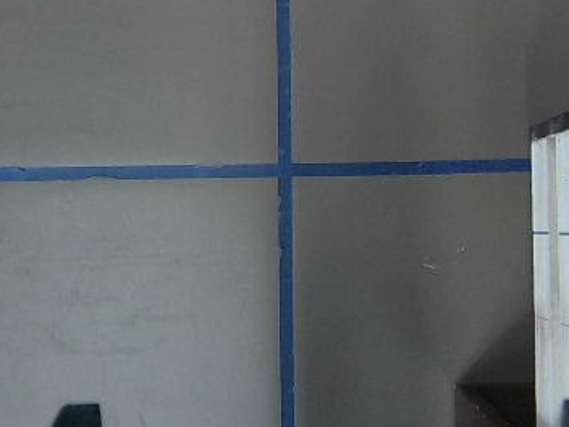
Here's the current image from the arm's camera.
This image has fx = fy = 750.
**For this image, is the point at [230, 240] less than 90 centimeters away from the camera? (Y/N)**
Y.

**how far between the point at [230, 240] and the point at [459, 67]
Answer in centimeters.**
21 centimeters.

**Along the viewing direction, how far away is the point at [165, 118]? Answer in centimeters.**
54 centimeters.

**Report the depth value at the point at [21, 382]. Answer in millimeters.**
552 millimeters.

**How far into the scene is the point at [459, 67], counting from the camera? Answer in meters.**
0.55 meters.

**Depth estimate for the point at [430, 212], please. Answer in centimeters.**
56 centimeters.

